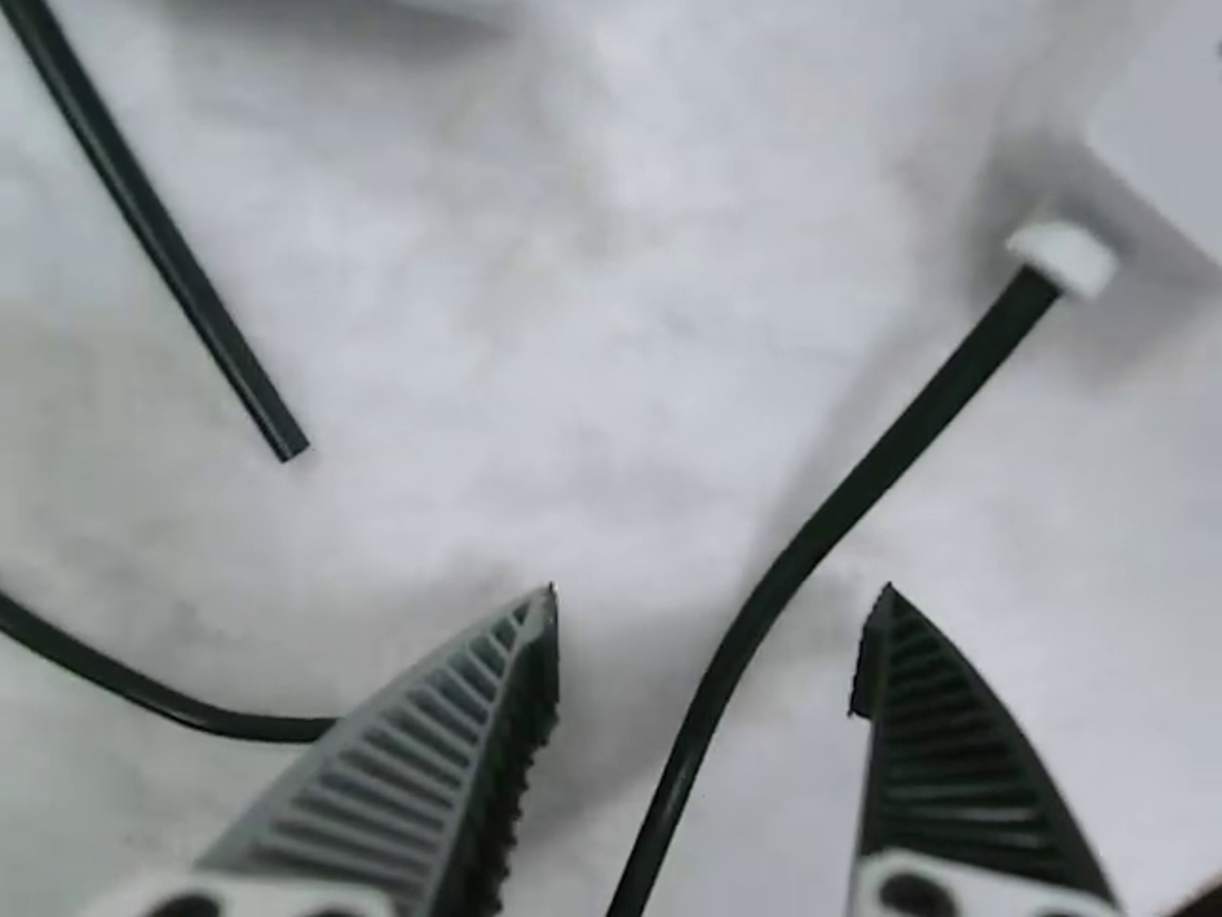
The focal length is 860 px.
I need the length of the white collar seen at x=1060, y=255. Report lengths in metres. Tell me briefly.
Along its longest axis, the white collar seen at x=1060, y=255 measures 0.012 m.
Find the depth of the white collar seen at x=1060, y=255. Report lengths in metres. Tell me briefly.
The white collar seen at x=1060, y=255 has a depth from the camera of 0.100 m.
